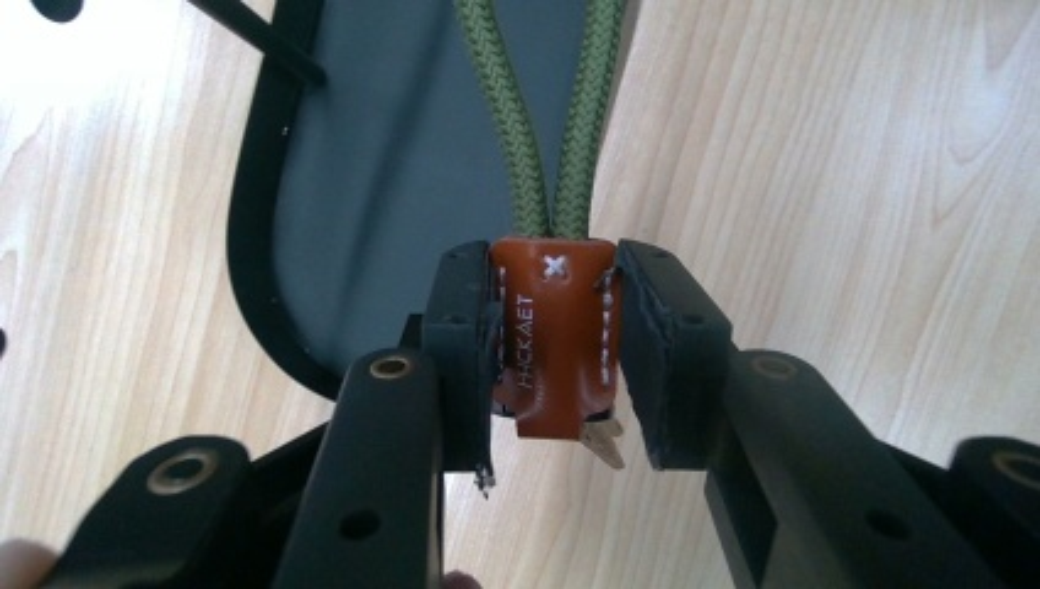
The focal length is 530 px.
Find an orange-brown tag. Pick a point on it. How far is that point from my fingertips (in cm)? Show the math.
Where the fingertips would meet: at (543, 271), depth ≈ 10.8 cm
Orange-brown tag: at (558, 278), depth ≈ 9.9 cm
Ahead = object depth - fingertip depth = 9.9 - 10.8 = -0.9 cm
Right of the fingertips ≈ 0.2 cm
Down from the fingertips ≈ 0.2 cm
Total distance = √(ahead² + right² + down²) = √((-0.9)² + 0.2² + 0.2²) = 0.9 cm
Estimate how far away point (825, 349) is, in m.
0.253
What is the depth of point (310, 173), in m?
0.271
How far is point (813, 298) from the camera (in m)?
0.252
